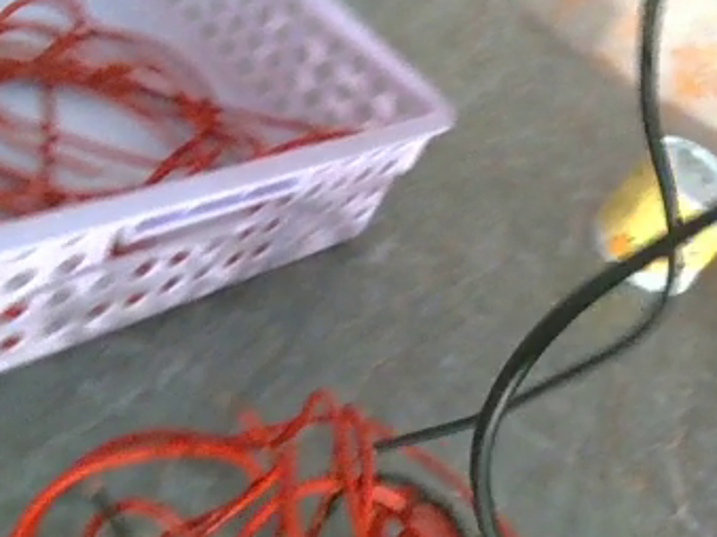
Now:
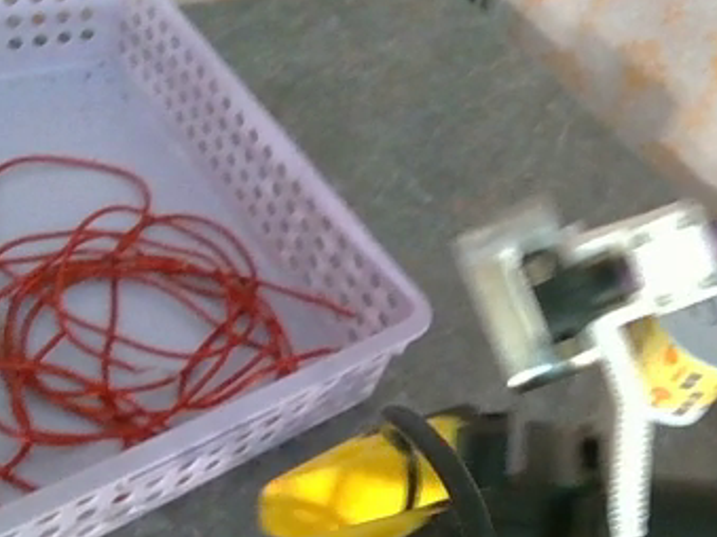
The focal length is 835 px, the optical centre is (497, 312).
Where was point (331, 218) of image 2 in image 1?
[321, 17]
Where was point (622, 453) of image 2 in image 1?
moved
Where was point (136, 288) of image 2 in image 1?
[77, 96]
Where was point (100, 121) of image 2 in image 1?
out of view
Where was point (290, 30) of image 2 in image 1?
out of view
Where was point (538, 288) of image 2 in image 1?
moved
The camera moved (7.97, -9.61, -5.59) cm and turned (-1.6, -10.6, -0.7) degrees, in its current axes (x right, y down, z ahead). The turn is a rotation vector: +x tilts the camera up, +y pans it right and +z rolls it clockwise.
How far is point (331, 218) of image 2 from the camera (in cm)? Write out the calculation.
In image 1: (321, 17)
Lens distortion: small
Corrected for the turn = (321, 17) rotated by (1.6, 10.6, 0.7) degrees = (481, -4)
Disparity in y = -4 - 218 = -222 px
Pixels from centre = -4 - 312 = -316 px
Depth = (focal length × move down - pixels from centre × move ahead) / disparity = (835 × (-9.61) - (-316) × (-5.59)) / (-222) = (-8024.35 - 1766.44) / (-222) = -9790.79 / (-222) = 44.1 cm
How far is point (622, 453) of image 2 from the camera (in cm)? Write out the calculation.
In image 1: it moved, so can't triangulate
Depth ≈ 18.9 cm
